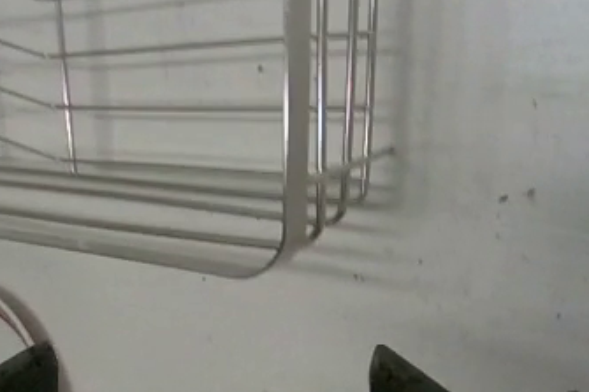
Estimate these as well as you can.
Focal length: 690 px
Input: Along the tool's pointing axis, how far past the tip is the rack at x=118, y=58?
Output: 0.275 metres
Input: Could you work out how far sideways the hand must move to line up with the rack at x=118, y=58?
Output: left by 0.067 metres
